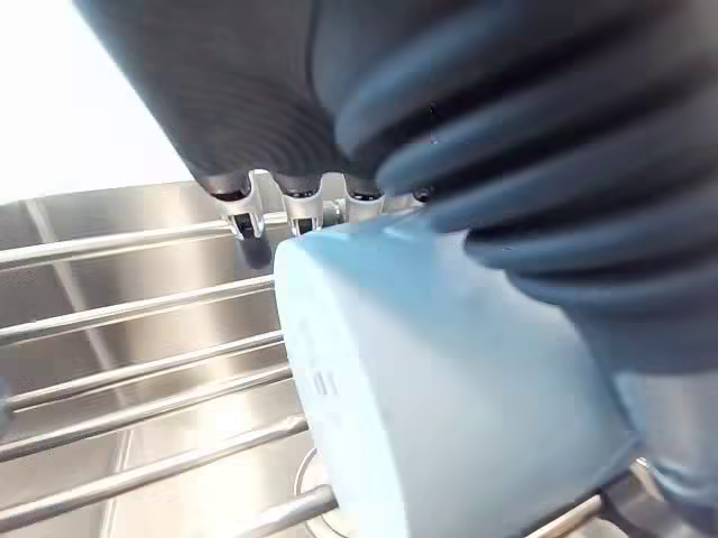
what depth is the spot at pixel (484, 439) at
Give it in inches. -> 2.8 in
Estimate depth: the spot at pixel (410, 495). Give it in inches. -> 2.7 in
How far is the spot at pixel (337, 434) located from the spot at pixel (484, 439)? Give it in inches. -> 1.9 in
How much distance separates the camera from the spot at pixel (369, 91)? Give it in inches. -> 2.2 in
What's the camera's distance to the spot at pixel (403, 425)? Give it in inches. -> 2.8 in
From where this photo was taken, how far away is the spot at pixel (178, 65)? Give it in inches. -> 2.4 in
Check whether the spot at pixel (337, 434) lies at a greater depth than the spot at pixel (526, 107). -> yep
